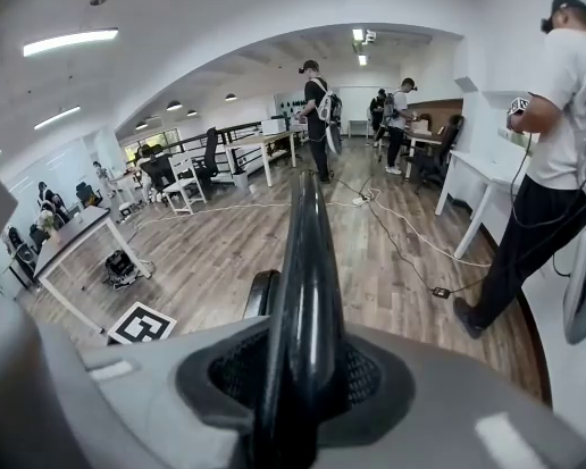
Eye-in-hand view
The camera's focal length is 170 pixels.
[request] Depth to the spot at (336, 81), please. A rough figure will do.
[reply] around 180 in
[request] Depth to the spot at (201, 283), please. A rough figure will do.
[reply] around 53 in
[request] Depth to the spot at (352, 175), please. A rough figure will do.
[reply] around 117 in
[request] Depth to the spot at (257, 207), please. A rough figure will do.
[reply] around 91 in
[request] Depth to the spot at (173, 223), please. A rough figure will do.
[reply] around 90 in
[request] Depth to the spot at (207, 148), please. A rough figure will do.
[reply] around 105 in
